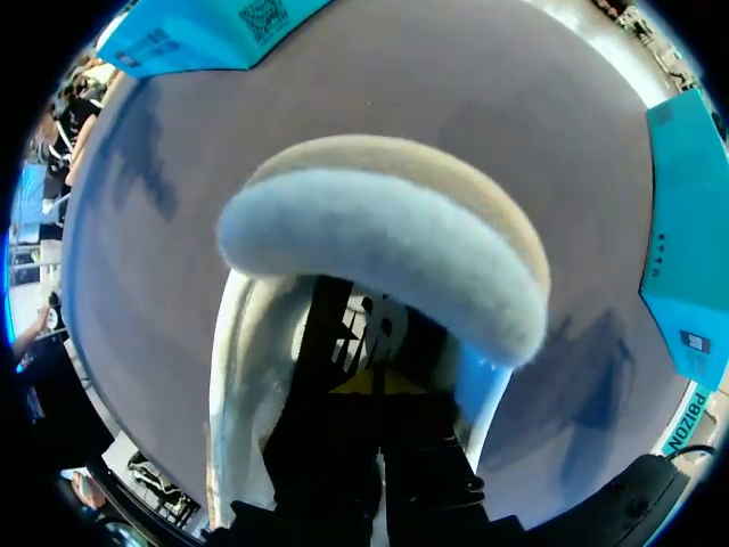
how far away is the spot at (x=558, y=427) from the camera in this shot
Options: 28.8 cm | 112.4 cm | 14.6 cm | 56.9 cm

14.6 cm

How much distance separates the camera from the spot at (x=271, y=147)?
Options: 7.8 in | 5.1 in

5.1 in

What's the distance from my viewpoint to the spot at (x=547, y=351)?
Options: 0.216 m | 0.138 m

0.138 m

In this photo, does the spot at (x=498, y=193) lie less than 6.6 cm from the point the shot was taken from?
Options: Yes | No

No

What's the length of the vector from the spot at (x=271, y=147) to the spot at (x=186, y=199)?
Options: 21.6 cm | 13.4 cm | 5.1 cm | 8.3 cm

8.3 cm

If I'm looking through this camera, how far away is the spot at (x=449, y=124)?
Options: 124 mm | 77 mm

124 mm

